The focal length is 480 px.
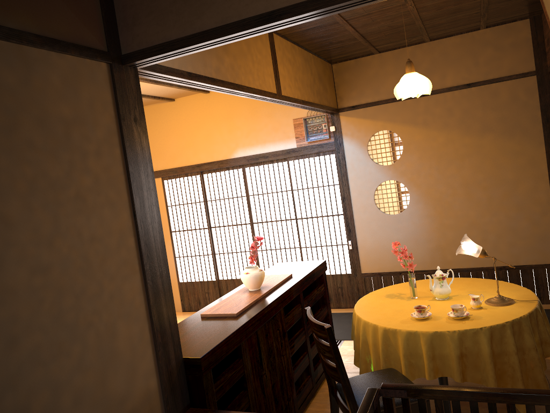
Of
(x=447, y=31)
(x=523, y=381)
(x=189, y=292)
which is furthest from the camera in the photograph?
(x=189, y=292)

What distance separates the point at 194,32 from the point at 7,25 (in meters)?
0.73

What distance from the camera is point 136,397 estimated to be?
2.11 m

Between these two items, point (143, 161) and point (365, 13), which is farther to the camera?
point (365, 13)

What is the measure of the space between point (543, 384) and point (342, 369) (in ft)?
4.59

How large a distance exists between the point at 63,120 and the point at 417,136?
4390mm

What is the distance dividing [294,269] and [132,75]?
2.38 metres

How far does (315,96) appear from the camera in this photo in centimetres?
505

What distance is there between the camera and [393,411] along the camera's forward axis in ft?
6.12

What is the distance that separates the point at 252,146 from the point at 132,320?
4362mm

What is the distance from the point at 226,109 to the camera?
6423mm

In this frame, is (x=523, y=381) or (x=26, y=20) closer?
(x=26, y=20)

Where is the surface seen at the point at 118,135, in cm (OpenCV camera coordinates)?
(-72, -26, 220)

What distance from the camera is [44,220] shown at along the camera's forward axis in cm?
178

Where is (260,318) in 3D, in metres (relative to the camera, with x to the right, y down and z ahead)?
(-0.09, 0.80, 3.04)

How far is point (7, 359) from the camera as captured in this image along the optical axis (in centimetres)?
158

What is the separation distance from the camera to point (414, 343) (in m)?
3.08

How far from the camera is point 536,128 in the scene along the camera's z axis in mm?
5029

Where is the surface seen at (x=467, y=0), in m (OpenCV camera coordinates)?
(1.64, -1.64, 4.07)

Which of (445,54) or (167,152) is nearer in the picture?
(445,54)

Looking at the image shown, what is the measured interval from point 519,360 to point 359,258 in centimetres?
299

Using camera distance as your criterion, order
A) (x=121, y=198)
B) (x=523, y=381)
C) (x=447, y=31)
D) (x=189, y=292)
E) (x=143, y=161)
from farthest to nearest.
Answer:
(x=189, y=292) > (x=447, y=31) > (x=523, y=381) > (x=143, y=161) > (x=121, y=198)

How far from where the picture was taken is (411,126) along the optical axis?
5521 millimetres
